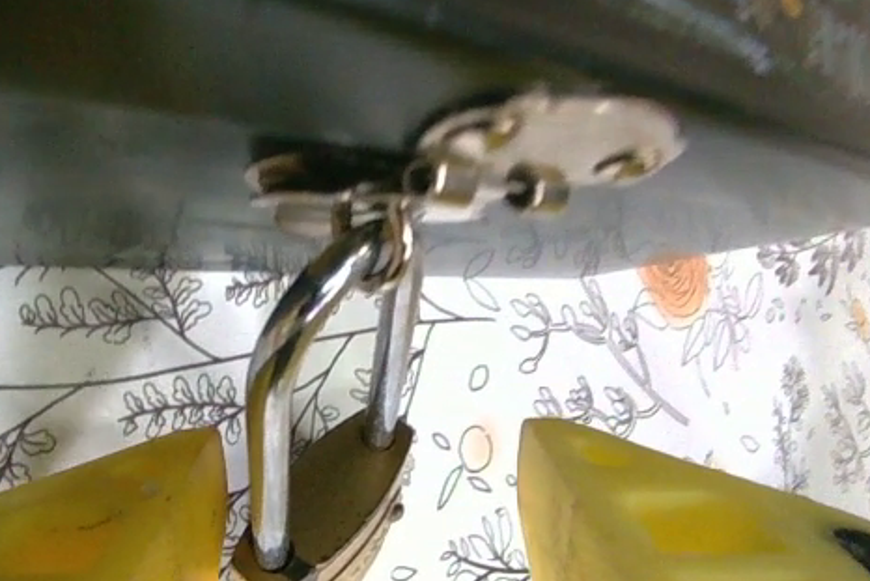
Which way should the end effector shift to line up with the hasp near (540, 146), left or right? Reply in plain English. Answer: To center on the hasp near (540, 146), the arm must translate right.
